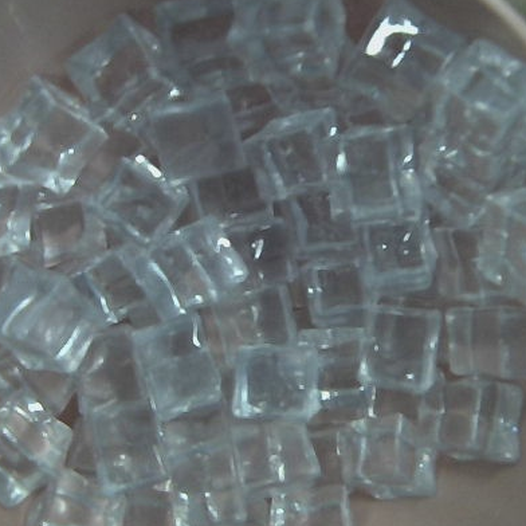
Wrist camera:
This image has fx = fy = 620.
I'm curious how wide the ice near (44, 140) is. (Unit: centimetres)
2.4 centimetres
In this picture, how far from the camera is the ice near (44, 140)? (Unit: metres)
0.176 metres
